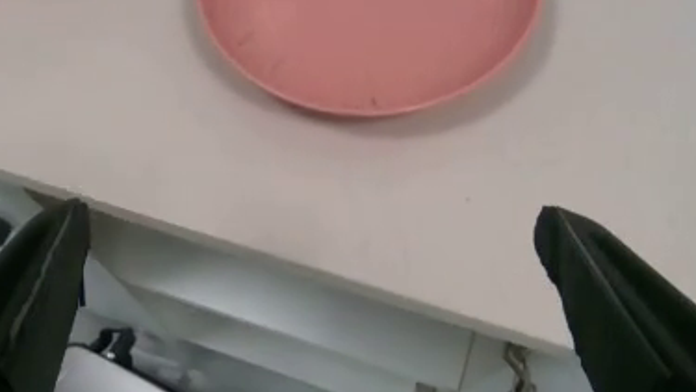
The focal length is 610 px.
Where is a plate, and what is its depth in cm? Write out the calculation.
Pixel: (372, 0)
Opposite edges: (197, 10), (539, 10)
Size in the image = 539 − 197 = 342 px
True size ≈ 17.2 cm
Distance = focal length × true size ÷ size in the image = 610 × 17.2 ÷ 342 = 30.7 cm
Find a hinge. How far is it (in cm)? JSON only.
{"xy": [518, 391], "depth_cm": 39.7}
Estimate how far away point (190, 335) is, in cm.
100.7
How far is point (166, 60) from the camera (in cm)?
32.9
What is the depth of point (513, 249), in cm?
28.1
